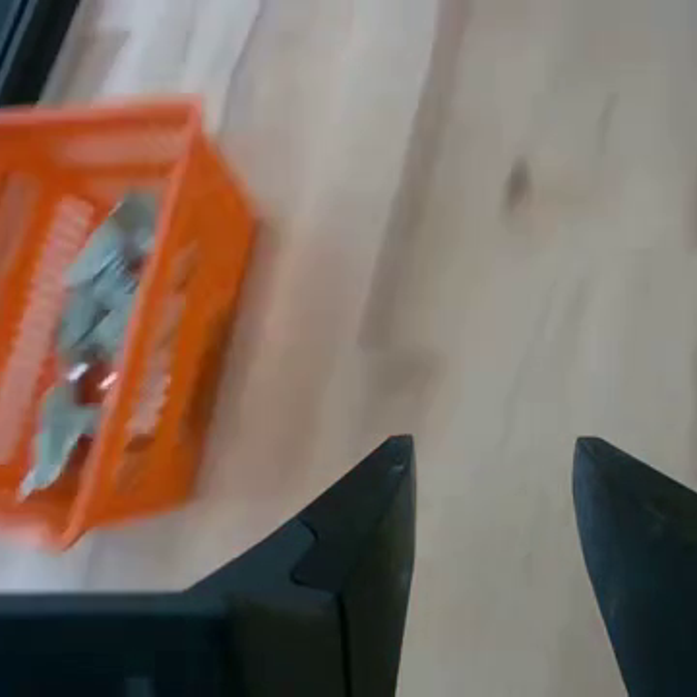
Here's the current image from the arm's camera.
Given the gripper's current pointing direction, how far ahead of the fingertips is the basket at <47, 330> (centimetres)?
16.0
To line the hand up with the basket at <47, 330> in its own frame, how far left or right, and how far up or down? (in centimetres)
left: 18.0, then down: 2.7
